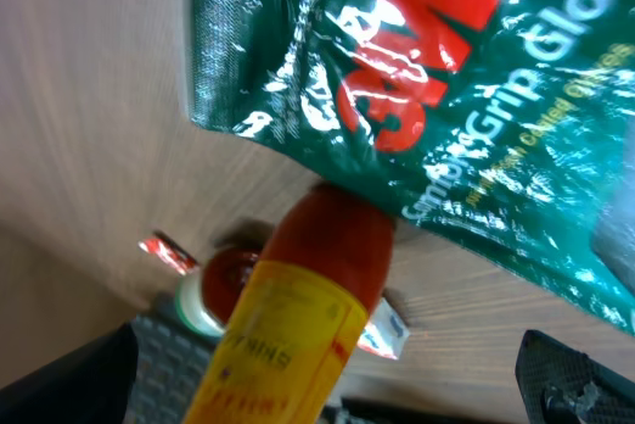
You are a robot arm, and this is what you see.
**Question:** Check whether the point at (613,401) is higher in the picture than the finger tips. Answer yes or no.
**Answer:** no

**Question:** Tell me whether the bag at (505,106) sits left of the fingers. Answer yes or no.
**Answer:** no

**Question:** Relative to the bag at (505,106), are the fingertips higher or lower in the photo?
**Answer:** lower

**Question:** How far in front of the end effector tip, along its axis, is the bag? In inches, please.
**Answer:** approx. 1.4 inches

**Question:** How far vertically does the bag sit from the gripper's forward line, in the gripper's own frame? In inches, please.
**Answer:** 2.0 inches up

